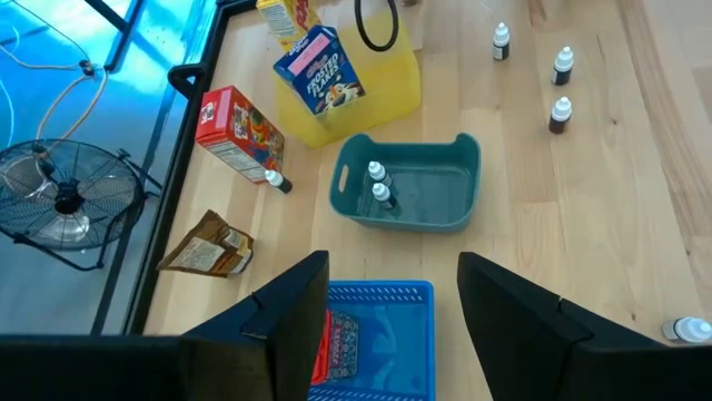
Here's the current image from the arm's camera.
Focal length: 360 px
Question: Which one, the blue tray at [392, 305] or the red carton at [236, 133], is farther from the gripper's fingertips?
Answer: red carton

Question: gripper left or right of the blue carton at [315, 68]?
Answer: right

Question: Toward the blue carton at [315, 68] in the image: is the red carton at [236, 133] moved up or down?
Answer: up

